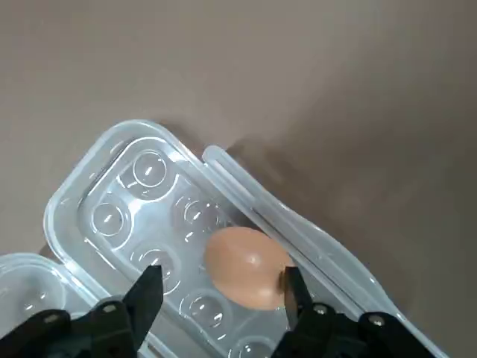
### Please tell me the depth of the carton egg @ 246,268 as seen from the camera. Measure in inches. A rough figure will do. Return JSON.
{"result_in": 6}

